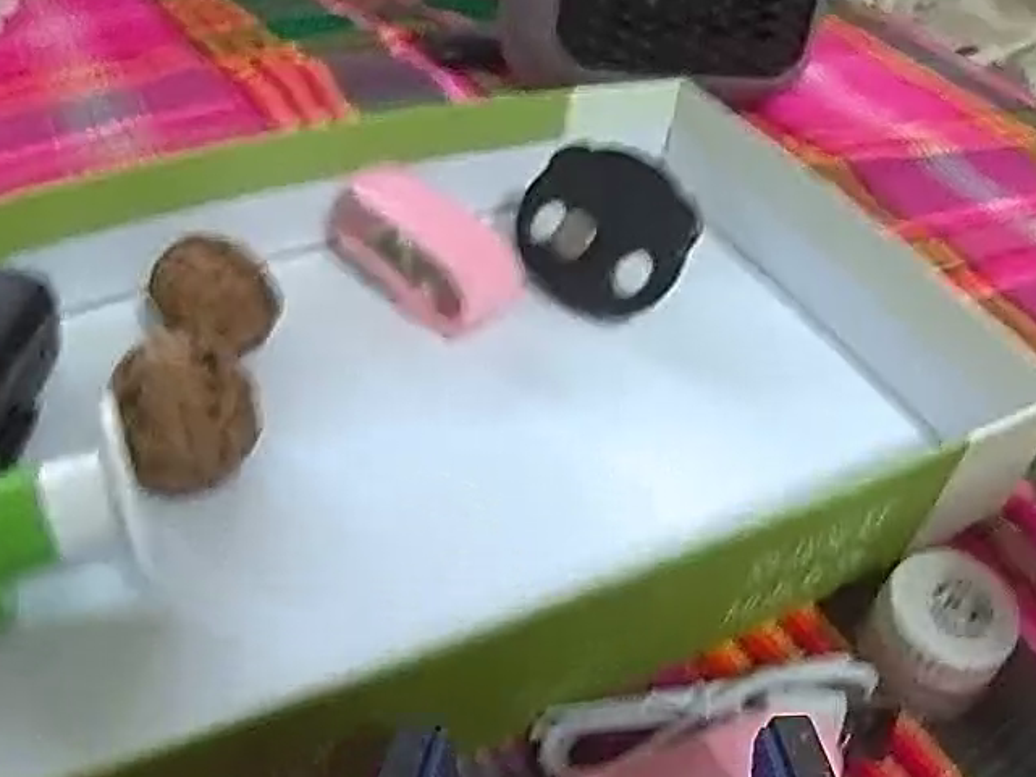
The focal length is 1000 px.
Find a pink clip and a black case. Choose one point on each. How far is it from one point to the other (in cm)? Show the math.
Pink clip: at (427, 252), depth ≈ 21.1 cm
Black case: at (605, 228), depth ≈ 22.9 cm
Gap across the image ≈ 4.0 cm
Depth gap = 22.9 - 21.1 = 1.8 cm
Straight-line distance = sqrt(gap across the image^2 + depth gap^2) = sqrt(4.0^2 + 1.8^2) = 4.4 cm
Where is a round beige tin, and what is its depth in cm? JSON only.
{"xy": [944, 616], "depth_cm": 16.8}
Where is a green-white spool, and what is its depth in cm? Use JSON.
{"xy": [31, 527], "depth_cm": 13.9}
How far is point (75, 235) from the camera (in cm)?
19.8
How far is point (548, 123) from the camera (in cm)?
25.1
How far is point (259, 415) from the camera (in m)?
0.18
